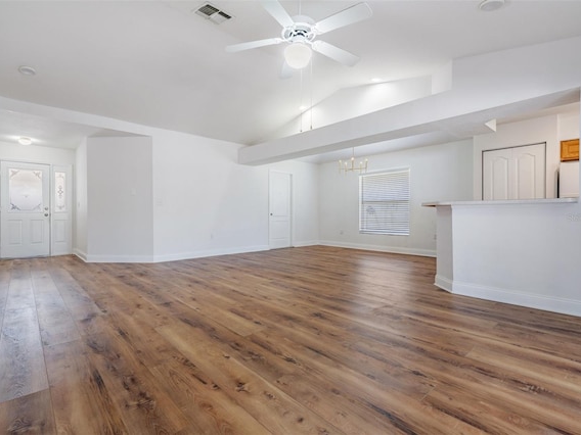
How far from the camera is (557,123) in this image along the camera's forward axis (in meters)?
5.00

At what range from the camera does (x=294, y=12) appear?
3236mm

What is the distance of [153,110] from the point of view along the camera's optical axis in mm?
5072

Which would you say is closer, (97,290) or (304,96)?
(97,290)

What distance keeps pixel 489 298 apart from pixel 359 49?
337 cm

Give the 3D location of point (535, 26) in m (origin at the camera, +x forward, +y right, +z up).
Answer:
(2.91, 2.34, 1.84)

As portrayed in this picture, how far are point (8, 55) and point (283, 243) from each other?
248 inches

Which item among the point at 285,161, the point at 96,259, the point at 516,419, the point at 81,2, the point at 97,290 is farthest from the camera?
the point at 285,161

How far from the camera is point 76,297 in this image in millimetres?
3166

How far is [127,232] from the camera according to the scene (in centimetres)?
554

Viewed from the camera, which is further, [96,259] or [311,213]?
[311,213]

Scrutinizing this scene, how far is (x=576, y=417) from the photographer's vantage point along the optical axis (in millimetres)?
1417

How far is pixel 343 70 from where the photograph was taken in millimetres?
4690

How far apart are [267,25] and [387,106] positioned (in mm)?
2329

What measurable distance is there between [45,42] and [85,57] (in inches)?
16.3

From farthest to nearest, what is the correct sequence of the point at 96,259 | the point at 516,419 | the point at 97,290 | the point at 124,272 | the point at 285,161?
the point at 285,161, the point at 96,259, the point at 124,272, the point at 97,290, the point at 516,419

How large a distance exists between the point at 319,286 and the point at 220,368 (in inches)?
85.8

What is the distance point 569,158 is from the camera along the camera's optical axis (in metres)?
4.86

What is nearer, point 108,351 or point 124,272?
point 108,351

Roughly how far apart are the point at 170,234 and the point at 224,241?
4.23ft

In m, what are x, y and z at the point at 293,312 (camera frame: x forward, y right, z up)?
(2.75, 0.02, -0.90)

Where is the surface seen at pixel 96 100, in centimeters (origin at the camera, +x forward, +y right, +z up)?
(452, -312, 188)

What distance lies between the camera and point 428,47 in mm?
3580
